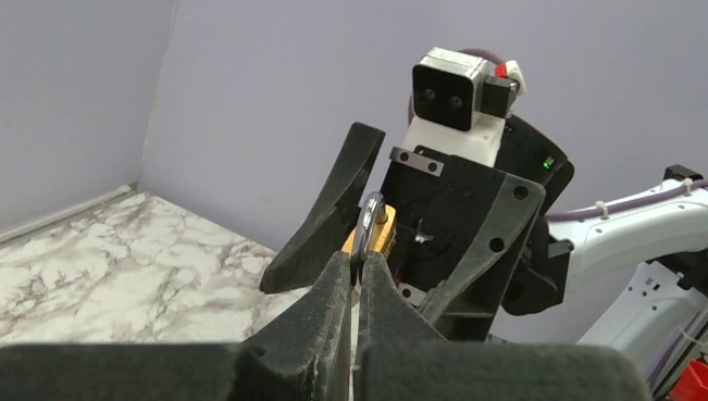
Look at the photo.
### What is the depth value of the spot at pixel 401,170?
30.3 centimetres

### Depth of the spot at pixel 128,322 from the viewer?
62.5 centimetres

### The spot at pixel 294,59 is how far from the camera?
82.2 centimetres

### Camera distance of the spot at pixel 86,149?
79.9 centimetres

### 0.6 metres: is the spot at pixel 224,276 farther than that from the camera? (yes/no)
Yes

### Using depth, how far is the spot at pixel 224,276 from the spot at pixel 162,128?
34.4 centimetres

